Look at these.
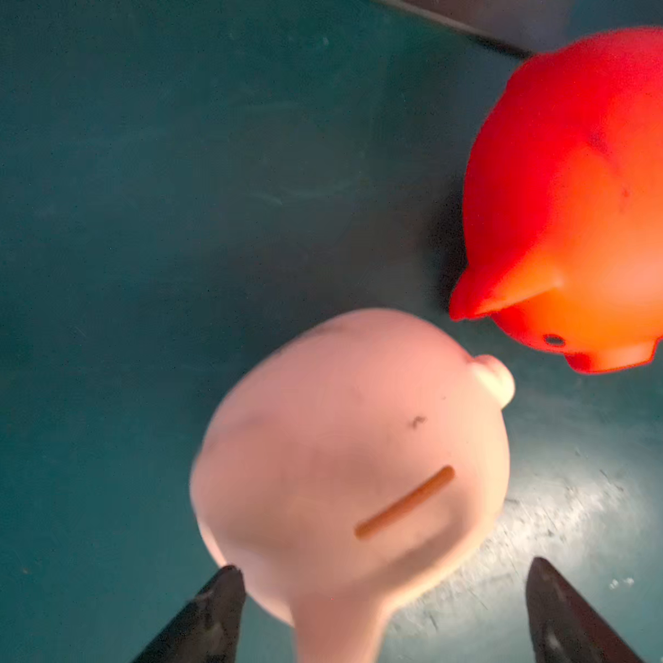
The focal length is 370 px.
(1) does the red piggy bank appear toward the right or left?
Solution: right
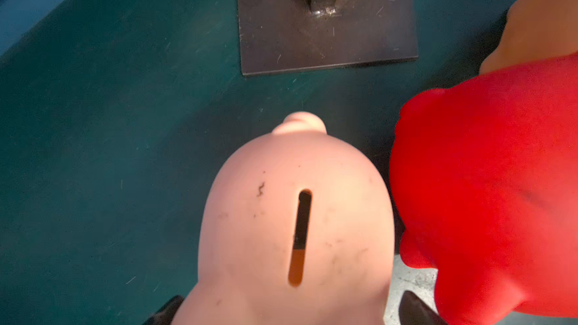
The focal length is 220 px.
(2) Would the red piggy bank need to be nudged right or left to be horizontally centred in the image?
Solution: left
